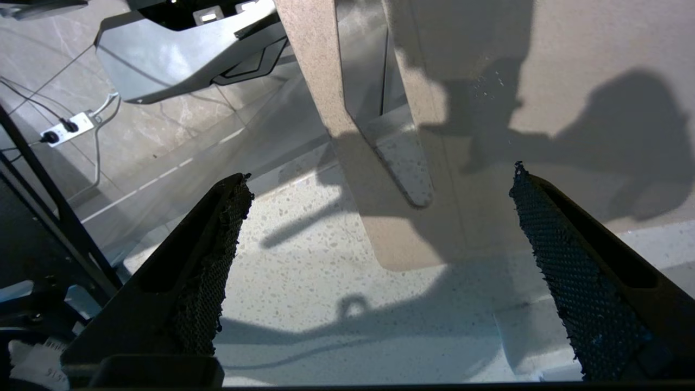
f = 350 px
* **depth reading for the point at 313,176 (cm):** 22.5
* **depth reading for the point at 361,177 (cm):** 21.2
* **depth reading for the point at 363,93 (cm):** 18.4
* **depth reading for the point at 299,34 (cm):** 17.1
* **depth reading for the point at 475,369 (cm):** 30.7
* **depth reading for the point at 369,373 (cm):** 34.0
